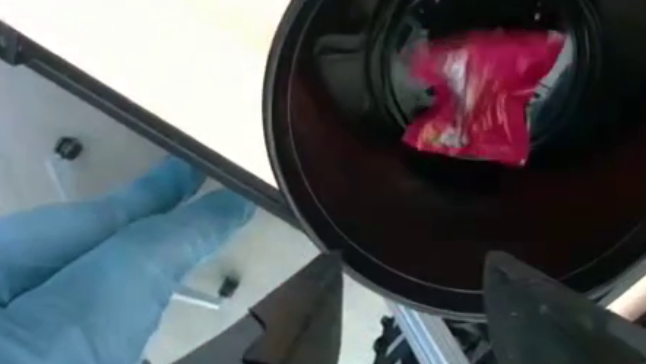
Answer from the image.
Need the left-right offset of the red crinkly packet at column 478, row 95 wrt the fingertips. 0.039 m to the right.
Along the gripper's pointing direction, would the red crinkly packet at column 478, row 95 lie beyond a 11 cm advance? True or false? true
